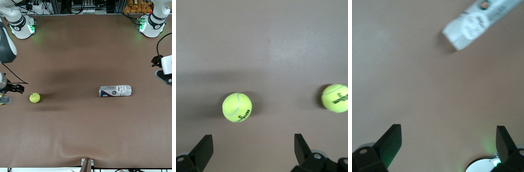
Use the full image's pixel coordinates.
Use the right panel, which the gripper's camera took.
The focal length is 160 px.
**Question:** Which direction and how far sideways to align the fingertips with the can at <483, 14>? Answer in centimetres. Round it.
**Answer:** right by 7 centimetres

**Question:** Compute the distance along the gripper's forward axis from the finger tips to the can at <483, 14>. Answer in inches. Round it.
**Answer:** 10 inches

